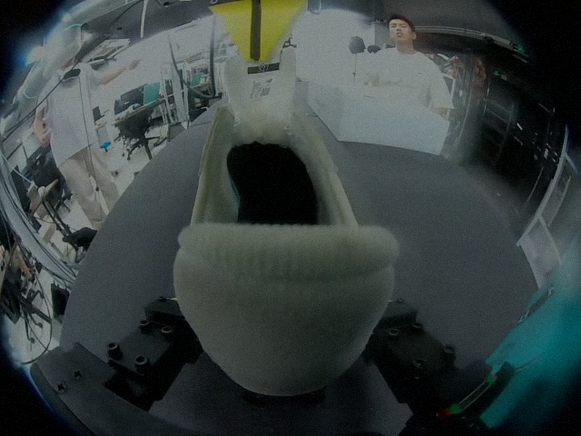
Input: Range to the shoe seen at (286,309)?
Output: 4.2cm
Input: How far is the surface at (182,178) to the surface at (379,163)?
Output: 31.4cm
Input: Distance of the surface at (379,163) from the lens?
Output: 28.2cm
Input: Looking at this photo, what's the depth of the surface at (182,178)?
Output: 25.6cm
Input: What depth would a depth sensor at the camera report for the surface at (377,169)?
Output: 26.7cm
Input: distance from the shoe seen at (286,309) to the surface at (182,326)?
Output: 5.1cm
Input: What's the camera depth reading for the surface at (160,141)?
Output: 162.7cm
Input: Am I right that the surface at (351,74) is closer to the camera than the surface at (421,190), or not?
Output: no
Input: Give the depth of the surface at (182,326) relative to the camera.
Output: 6.1cm
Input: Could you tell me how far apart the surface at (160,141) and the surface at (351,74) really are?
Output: 400.0cm
